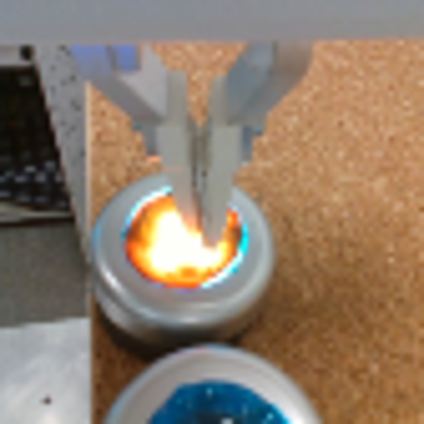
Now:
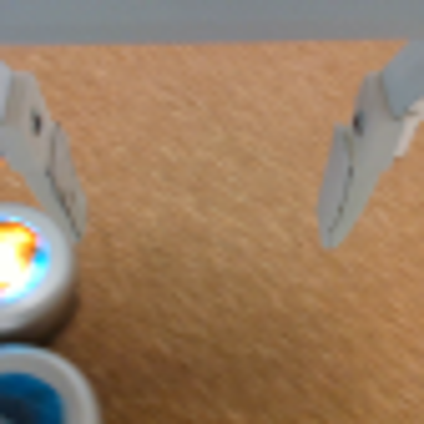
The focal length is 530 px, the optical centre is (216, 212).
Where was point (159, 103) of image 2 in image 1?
[336, 72]
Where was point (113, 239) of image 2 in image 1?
[295, 225]
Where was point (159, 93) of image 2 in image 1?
[335, 61]
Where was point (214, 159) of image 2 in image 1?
[408, 138]
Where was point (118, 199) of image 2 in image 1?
[297, 178]
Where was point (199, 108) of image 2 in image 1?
[384, 79]
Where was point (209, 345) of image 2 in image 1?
out of view
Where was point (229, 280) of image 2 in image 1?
out of view
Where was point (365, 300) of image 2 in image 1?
out of view
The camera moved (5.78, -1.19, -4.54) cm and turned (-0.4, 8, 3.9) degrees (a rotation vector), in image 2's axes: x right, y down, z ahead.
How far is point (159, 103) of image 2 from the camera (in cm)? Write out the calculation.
Same point in image 1: (336, 72)
Lens distortion: small
Corrected for the turn = (336, 72) rotated by (0.4, -8, -3.9) degrees = (251, 66)
Parallax in x = 251 - 159 = 92 px
Pixels from centre = 251 - 216 = 35 px
Depth = (focal length · move right - pixels from centre · move ahead) / parallax = (530 · 5.78 - 35 · (-4.54)) / 92 = (3063.4 - (-158.9)) / 92 = 3222.3 / 92 = 35.0 cm
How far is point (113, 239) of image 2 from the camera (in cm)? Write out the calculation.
Same point in image 1: (295, 225)
Lens distortion: small
Corrected for the turn = (295, 225) rotated by (0.4, -8, -3.9) degrees = (221, 218)
Parallax in x = 221 - 113 = 108 px
Pixels from centre = 221 - 216 = 5 px
Depth = (focal length · move right - pixels from centre · move ahead) / parallax = (530 · 5.78 - 5 · (-4.54)) / 108 = (3063.4 - (-22.7)) / 108 = 3086.1 / 108 = 28.6 cm
